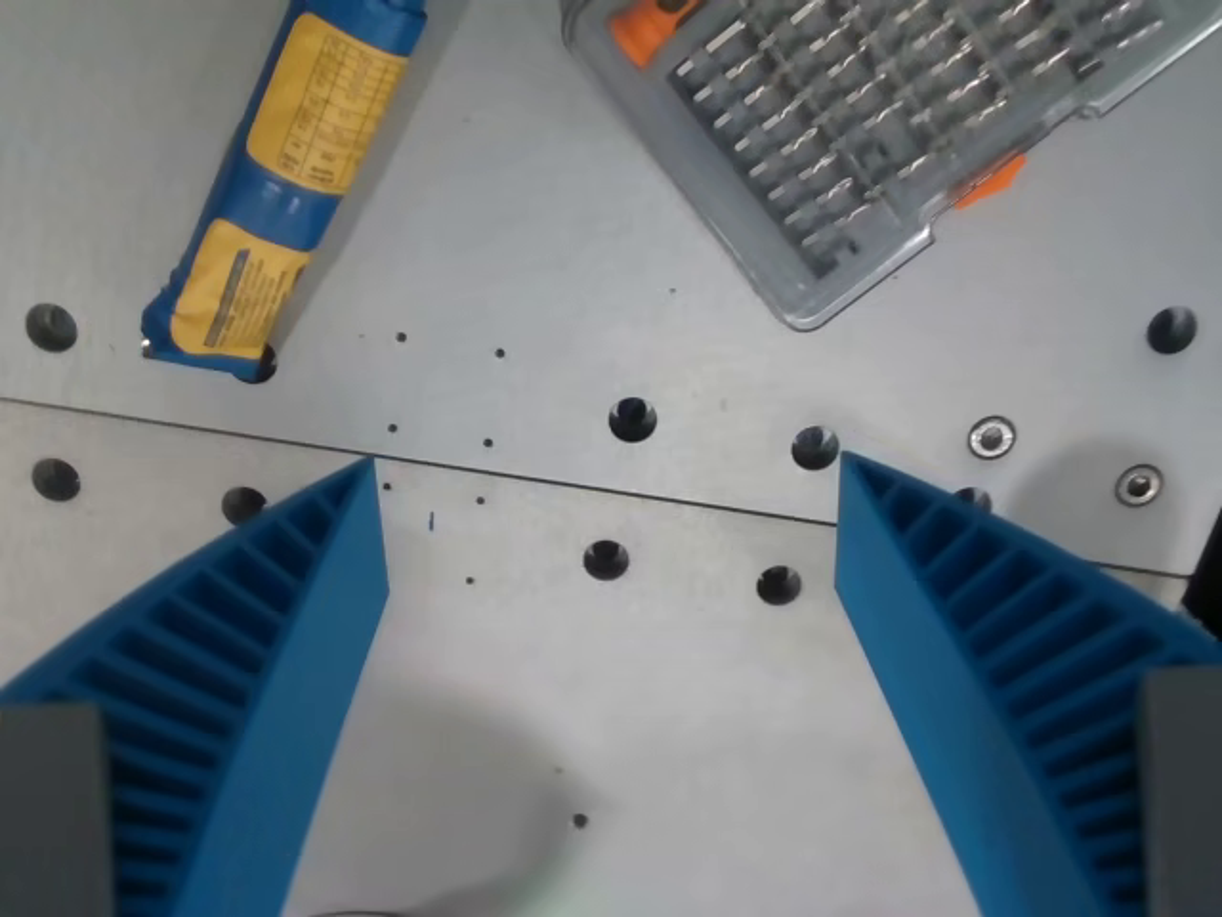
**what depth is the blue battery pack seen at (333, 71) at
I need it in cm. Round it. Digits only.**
35

